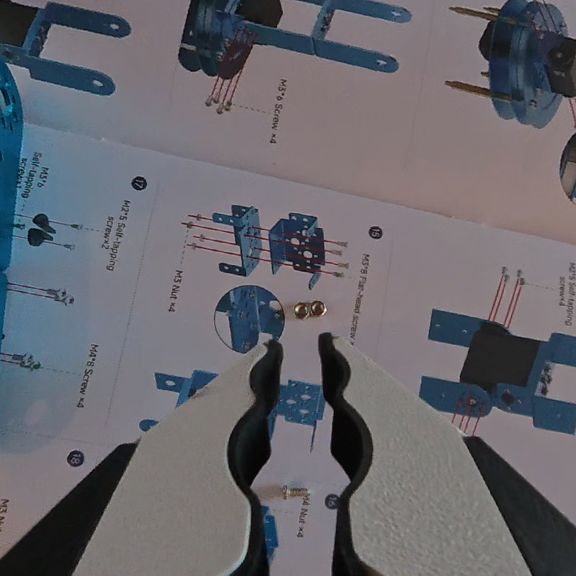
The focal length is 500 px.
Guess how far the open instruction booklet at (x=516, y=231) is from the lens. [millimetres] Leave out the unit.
193
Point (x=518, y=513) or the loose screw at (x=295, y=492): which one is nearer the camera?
point (x=518, y=513)
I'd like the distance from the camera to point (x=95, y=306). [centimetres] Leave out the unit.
17.4
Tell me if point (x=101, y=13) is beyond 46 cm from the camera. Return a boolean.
false
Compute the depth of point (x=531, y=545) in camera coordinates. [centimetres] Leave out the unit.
6.6
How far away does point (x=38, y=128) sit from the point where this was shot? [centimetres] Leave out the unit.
19.3
